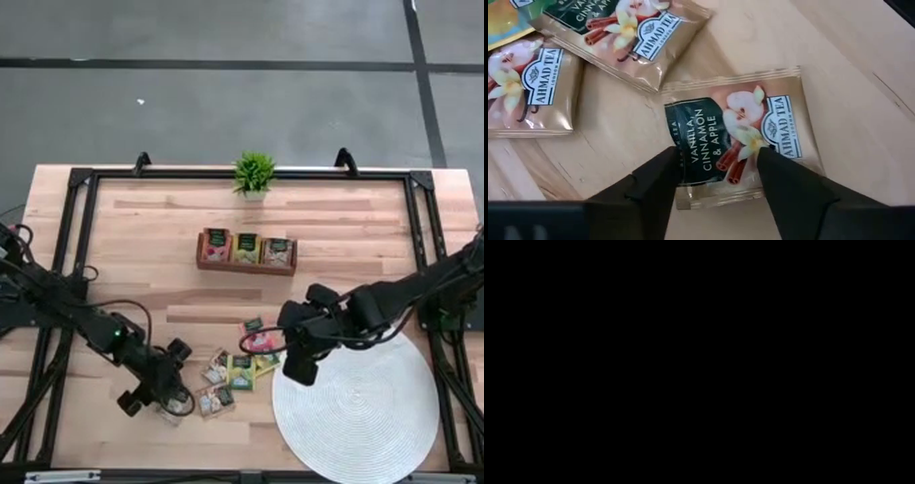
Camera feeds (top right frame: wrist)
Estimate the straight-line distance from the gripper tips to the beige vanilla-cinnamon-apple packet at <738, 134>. 0.015 m
